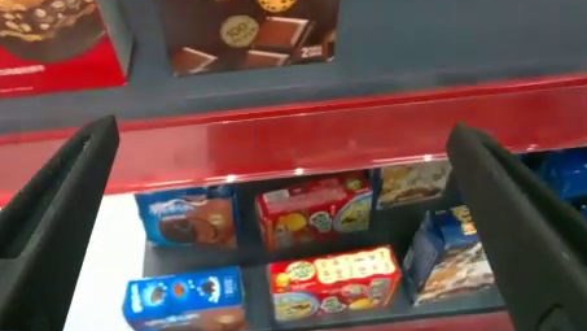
depth at the spot at pixel x=96, y=8 ... 18.8 cm
depth reading for the spot at pixel x=8, y=3 ... 17.8 cm
point-to-point distance the spot at pixel x=550, y=130–the spot at pixel x=477, y=29 ... 7.2 cm
Distance (the spot at pixel x=96, y=8, the spot at pixel x=412, y=47) ... 17.3 cm
sensor-to-spot at pixel x=550, y=130 distance ... 25.1 cm
deeper object, the spot at pixel x=29, y=100 vs the spot at pixel x=477, y=29 ... the spot at pixel x=477, y=29
